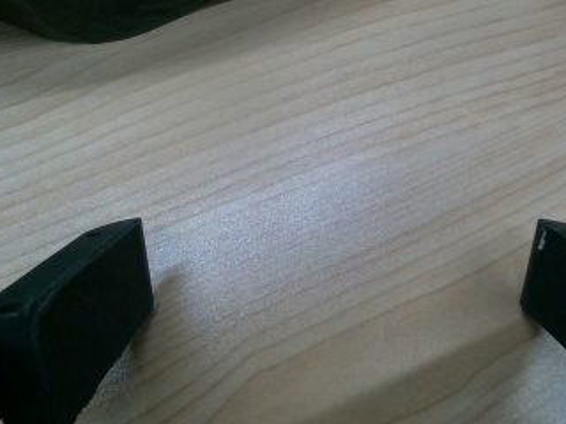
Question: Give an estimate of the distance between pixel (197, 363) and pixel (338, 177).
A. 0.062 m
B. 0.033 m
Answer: A. 0.062 m

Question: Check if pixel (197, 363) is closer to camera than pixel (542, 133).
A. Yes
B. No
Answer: A. Yes

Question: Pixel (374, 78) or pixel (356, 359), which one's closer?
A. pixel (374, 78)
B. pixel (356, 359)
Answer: B. pixel (356, 359)

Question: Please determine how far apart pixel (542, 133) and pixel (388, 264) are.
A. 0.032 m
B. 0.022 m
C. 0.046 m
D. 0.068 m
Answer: D. 0.068 m

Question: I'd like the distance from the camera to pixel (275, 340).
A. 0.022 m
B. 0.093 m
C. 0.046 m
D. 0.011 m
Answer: B. 0.093 m

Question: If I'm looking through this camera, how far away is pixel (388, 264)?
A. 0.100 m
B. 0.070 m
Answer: A. 0.100 m

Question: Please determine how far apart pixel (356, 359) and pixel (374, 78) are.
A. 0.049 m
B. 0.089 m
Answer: B. 0.089 m

